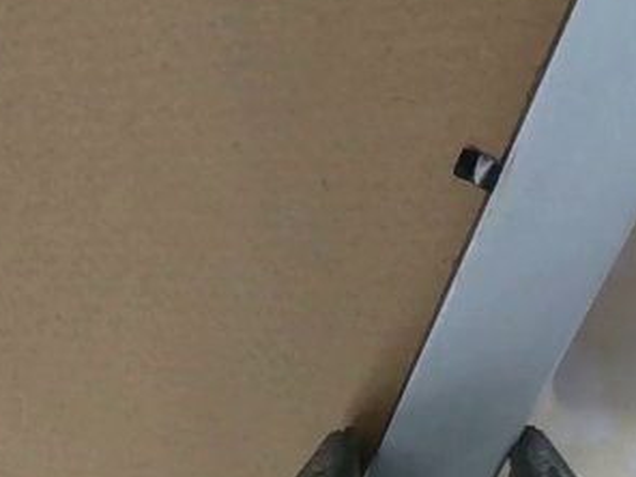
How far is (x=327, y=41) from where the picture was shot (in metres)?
0.140

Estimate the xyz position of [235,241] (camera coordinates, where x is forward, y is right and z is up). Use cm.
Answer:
(15.9, -1.3, -0.1)

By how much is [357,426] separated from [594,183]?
66 mm

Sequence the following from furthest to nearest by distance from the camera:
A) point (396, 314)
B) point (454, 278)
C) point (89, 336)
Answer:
point (89, 336), point (396, 314), point (454, 278)

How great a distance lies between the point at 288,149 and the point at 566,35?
0.051 m

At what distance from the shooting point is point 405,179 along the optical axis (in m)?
0.142

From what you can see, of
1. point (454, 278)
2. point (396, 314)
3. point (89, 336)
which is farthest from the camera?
point (89, 336)

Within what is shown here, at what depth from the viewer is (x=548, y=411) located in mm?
154

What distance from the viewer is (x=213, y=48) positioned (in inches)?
5.84

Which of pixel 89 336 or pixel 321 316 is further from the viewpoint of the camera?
pixel 89 336

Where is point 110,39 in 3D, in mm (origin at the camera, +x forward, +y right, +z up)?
(155, -31, 31)

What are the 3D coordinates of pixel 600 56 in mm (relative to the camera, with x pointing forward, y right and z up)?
(113, 35, 22)

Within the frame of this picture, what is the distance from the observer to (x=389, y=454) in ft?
0.470

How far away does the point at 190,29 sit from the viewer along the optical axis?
14.9cm

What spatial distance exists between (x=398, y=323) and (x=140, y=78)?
0.056 metres

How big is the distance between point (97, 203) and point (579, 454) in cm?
9.3

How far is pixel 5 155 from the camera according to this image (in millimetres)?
172

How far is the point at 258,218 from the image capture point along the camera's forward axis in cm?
15.6

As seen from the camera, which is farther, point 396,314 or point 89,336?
point 89,336

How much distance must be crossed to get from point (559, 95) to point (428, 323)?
0.158 ft

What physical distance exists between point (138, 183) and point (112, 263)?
1.7 centimetres

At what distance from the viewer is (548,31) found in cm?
12.6
